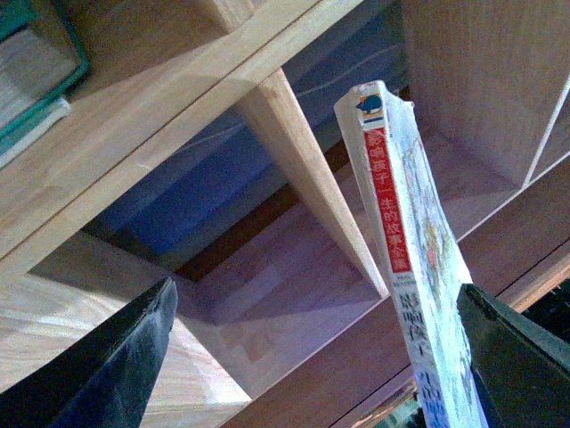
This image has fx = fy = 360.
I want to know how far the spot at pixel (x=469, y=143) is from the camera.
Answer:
733 mm
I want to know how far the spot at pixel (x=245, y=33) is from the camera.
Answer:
178 mm
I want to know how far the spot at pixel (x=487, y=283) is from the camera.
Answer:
758 mm
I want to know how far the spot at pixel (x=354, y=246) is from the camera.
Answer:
440 mm
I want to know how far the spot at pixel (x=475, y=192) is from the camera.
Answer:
726 mm
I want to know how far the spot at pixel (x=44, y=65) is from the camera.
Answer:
190 mm
